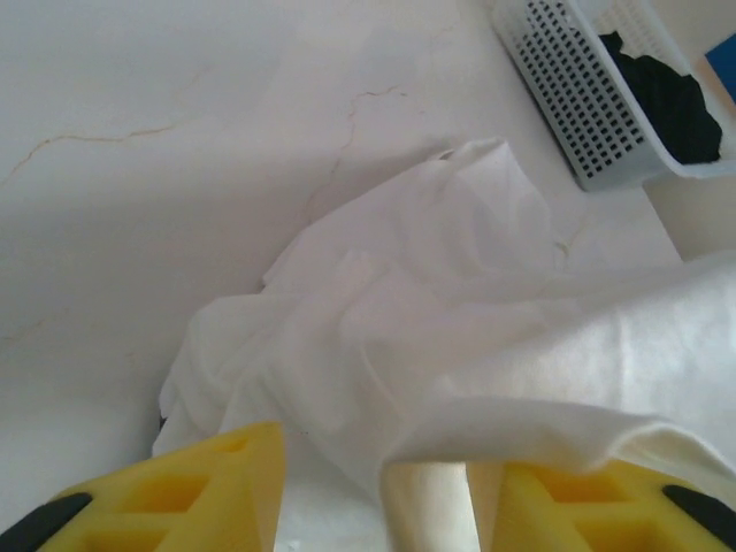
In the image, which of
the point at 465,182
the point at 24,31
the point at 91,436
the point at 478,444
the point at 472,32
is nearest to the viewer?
the point at 478,444

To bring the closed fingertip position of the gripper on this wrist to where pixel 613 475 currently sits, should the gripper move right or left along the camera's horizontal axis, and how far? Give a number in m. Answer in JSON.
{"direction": "right", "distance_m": 0.035}

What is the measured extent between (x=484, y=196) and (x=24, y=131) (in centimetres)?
31.6

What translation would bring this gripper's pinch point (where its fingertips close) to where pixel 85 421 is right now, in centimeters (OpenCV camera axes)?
(-13.2, 3.2, 11.2)

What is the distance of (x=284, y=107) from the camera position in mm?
345

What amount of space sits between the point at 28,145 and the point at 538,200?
39.1 cm

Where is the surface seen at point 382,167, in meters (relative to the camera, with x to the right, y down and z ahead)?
(0.011, -0.090, 0.376)

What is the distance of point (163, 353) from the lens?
23.4 centimetres

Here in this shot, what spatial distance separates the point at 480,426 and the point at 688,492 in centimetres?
3.0

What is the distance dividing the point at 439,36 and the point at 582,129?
0.19 meters

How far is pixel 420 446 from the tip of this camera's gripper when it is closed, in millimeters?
13

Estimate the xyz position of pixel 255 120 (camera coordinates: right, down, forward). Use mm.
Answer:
(-81, -112, 326)

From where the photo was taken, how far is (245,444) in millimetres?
80

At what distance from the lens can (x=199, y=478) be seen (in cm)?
7.2

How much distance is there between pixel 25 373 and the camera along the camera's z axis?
0.662 ft

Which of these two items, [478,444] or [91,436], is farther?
[91,436]

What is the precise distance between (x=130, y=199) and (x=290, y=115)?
0.14 meters

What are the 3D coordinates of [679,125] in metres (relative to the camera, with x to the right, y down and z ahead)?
(0.322, -0.155, 0.464)

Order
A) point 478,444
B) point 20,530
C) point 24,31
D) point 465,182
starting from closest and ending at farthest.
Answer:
point 20,530
point 478,444
point 24,31
point 465,182

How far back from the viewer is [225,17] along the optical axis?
350 millimetres

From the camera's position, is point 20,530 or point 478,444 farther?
point 478,444

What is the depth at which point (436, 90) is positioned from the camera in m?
0.46

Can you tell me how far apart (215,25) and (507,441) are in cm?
37.1

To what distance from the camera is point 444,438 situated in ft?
0.27

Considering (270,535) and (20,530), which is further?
(270,535)

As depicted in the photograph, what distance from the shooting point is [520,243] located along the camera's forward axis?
38.9cm

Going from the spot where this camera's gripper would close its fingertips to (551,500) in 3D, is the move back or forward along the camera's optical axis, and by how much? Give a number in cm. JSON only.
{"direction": "back", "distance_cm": 3.2}
